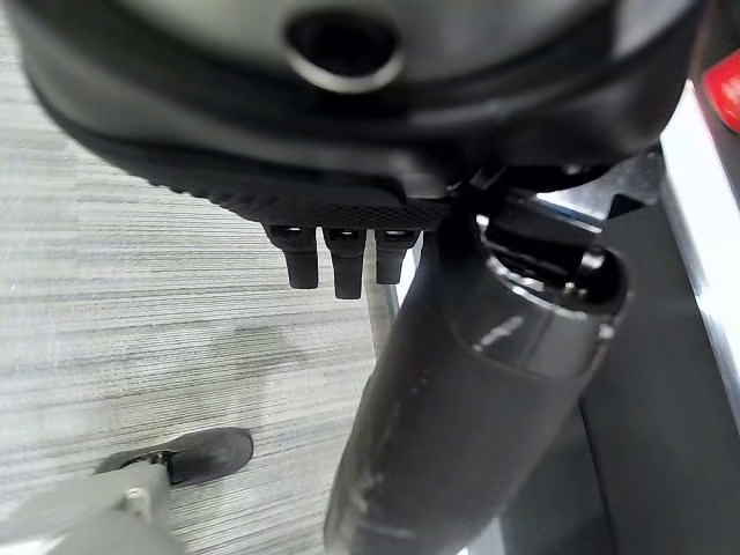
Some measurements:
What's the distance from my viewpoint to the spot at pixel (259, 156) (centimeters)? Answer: Roughly 5.2 centimeters.
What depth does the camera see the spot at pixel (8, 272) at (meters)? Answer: The depth is 0.448 meters.
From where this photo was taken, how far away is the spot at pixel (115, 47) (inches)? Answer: Looks like 1.5 inches.
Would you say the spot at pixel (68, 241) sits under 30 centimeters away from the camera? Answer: No.
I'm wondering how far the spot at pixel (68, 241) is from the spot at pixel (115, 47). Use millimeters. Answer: It's about 598 millimeters.
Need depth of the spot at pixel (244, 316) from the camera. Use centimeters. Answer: Its depth is about 54.1 centimeters.
